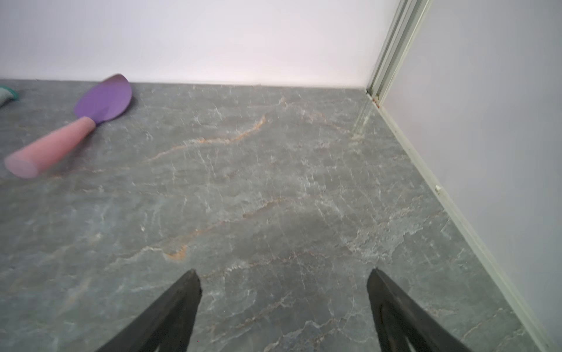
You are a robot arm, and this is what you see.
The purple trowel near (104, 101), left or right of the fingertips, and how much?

Left: 27.0 centimetres.

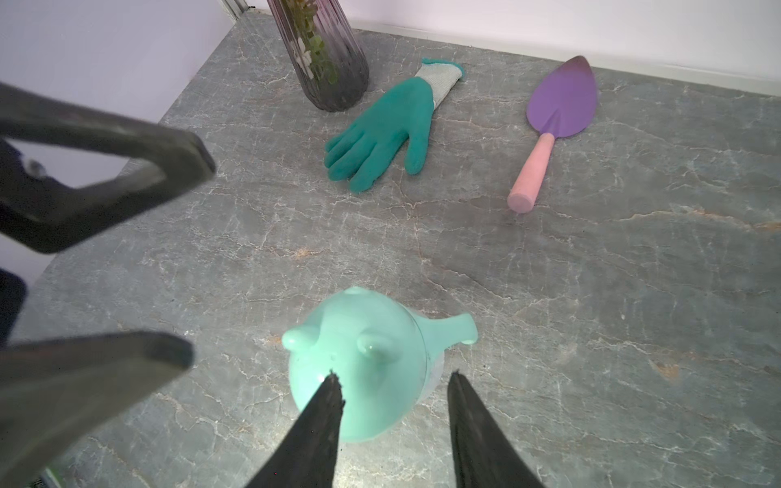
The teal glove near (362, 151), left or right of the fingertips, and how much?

Left: 4.3 centimetres.

